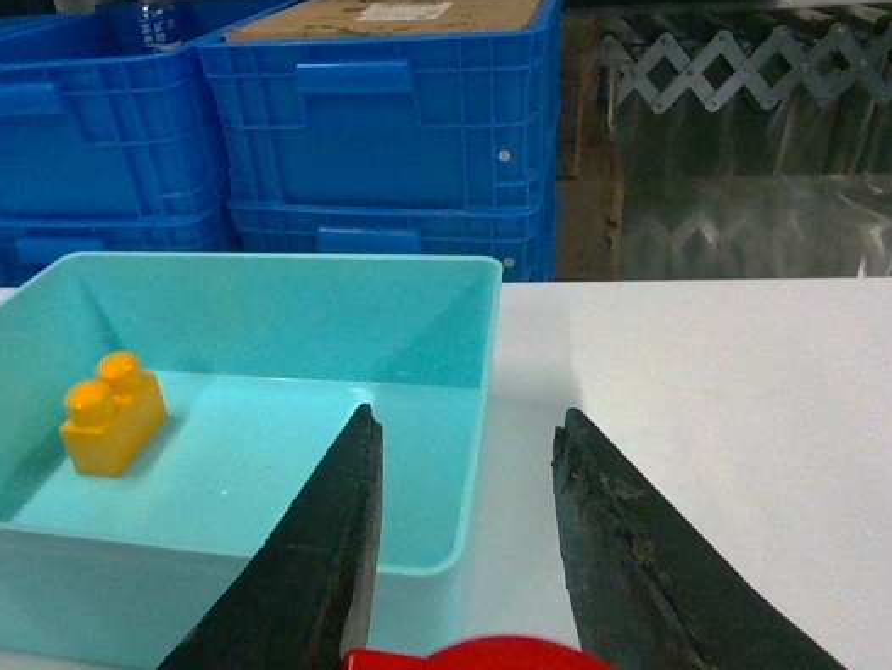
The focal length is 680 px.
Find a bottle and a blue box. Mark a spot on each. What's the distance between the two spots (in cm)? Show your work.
Bottle: at (158, 24), depth ~ 89.2 cm
Blue box: at (436, 119), depth ~ 59.0 cm
Difference in the image plane ~ 40.1 cm
Depth difference = 89.2 - 59.0 = 30.2 cm
Distance = sqrt(difference in the image plane**2 + depth difference**2) = sqrt(40.1**2 + 30.2**2) = 50.2 cm
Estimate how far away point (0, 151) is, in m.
0.66
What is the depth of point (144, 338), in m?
0.50
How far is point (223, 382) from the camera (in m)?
0.49
